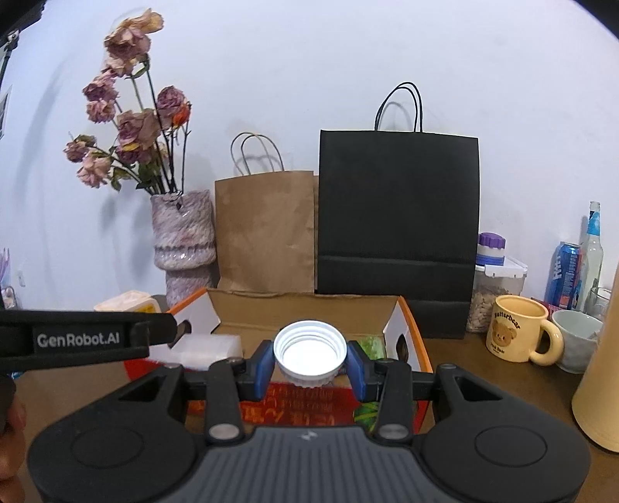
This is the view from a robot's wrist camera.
(1) Point (325, 140) and point (103, 460): which is further from the camera?
Solution: point (325, 140)
(2) Point (214, 355) and point (450, 307): which is further from the camera?
Solution: point (450, 307)
(3) Point (460, 165) and point (283, 265): which is further from the camera?
Solution: point (283, 265)
(4) Tell me how far into the scene point (259, 118) sits, measured from the camera.
Solution: 51.2 cm
